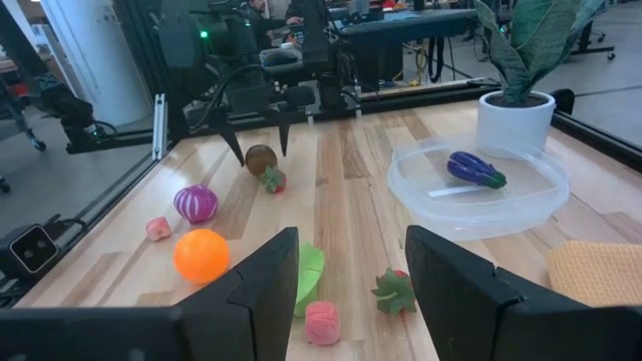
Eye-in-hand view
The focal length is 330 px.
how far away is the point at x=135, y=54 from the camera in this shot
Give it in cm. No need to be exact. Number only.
67
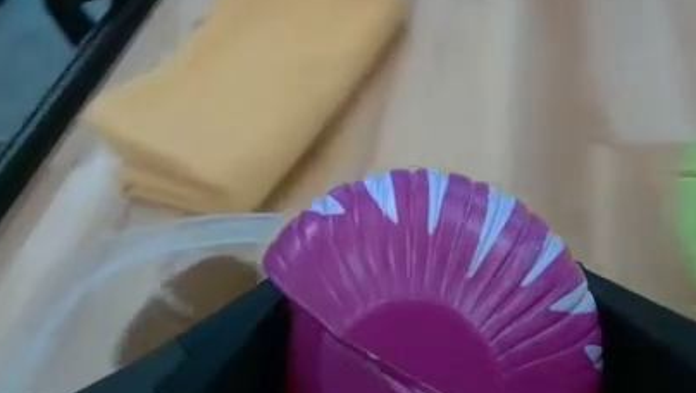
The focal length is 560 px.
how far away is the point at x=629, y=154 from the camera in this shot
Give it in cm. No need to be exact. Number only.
25
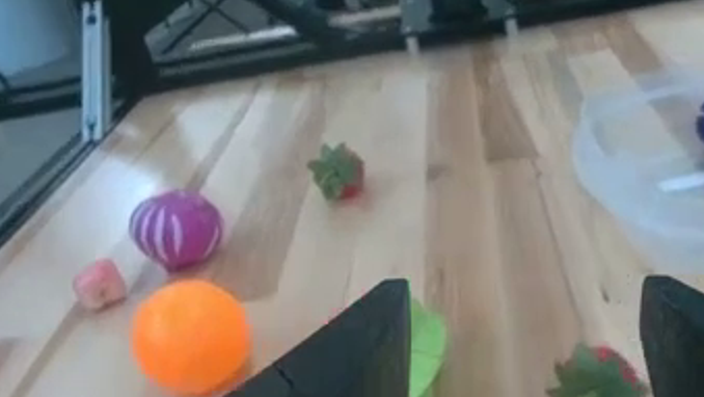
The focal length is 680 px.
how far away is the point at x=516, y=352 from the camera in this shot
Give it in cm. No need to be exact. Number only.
31
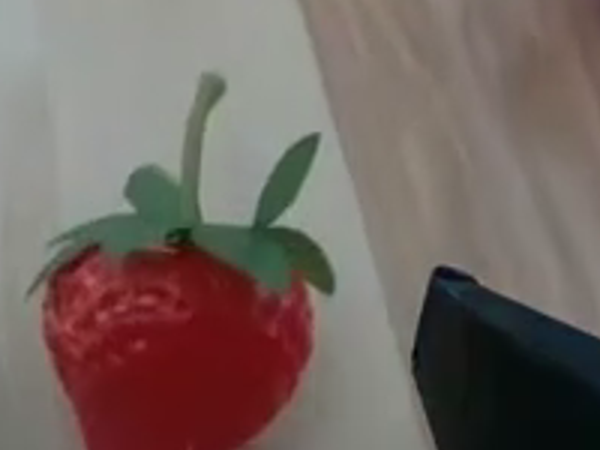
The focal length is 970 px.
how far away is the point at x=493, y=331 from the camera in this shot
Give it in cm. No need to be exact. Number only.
10
